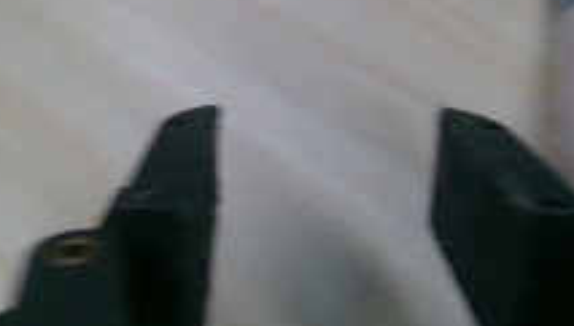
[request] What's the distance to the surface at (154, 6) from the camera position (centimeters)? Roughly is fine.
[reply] 16
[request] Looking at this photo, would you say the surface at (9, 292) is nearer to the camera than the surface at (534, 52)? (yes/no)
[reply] Yes.
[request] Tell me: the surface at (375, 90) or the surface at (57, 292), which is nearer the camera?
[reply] surface at (57, 292)
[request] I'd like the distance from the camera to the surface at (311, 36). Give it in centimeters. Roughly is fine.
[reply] 16
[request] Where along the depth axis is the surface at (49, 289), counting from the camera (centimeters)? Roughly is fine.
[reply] 6
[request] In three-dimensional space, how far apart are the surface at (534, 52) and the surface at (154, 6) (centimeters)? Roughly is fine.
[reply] 10
